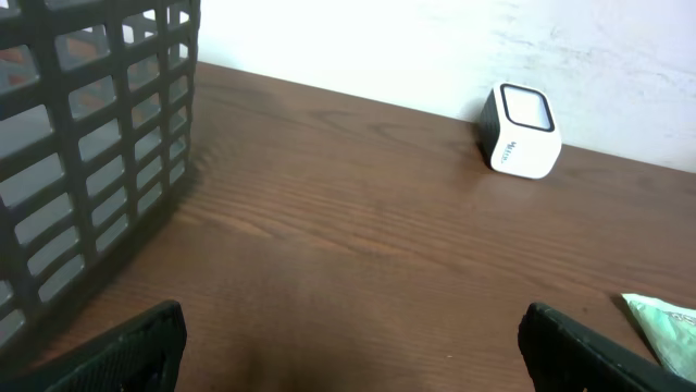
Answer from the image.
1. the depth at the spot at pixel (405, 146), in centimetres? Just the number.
48.7
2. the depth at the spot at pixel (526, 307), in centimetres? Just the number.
30.6
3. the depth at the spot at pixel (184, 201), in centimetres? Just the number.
31.9
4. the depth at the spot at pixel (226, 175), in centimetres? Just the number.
36.1
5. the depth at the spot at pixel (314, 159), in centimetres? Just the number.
41.7
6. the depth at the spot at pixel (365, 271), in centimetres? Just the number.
30.1
